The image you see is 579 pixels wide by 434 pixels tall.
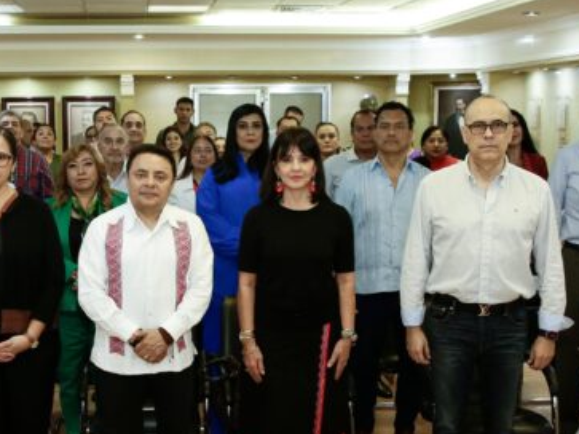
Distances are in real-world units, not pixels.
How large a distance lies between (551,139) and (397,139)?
733 cm

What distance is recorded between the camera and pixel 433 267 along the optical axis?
12.7 ft

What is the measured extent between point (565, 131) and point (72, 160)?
7724 millimetres

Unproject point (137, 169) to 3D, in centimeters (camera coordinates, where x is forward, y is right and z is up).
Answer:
(367, -56, 17)

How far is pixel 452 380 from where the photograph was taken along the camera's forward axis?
3833mm

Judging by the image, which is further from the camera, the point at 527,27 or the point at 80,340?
the point at 527,27

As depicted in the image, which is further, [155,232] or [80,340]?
[80,340]

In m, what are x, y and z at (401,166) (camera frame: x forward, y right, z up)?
(4.95, 0.54, 0.24)

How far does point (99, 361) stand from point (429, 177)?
1.42 m

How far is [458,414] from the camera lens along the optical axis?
3872 mm

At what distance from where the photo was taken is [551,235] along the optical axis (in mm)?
3845

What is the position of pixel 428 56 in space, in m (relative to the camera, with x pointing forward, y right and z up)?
(12.39, 1.66, 1.93)

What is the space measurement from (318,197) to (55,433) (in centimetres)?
242

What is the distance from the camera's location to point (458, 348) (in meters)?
3.81

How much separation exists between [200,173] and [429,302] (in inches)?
96.8

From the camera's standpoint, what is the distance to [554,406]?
4.20 m

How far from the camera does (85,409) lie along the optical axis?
403cm

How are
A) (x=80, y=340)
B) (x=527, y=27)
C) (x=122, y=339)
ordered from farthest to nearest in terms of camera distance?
(x=527, y=27) → (x=80, y=340) → (x=122, y=339)

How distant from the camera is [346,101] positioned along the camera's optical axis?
44.6 ft

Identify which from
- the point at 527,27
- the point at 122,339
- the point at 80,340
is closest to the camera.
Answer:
the point at 122,339

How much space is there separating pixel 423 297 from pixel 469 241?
12.0 inches

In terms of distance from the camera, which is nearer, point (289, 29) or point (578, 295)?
point (578, 295)

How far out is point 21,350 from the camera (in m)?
3.59
